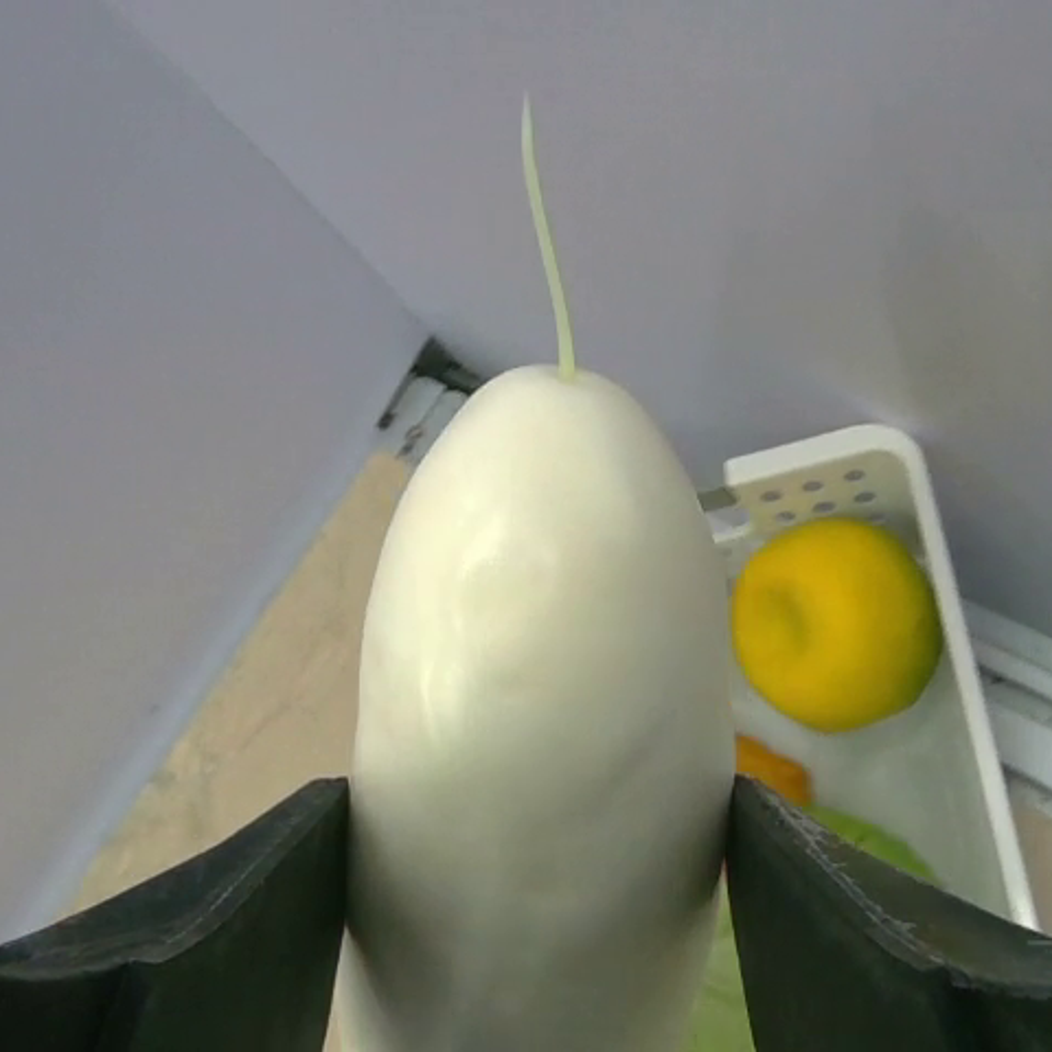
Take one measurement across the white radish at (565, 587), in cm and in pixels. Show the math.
Real size ~ 4.8 cm
Edge pixels: (375, 575), (725, 598)
Apparent size = sqrt((725 - 375)**2 + (598 - 575)**2) = 351 px
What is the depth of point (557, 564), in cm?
11.5
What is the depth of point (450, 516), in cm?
12.0
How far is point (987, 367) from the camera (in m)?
0.252
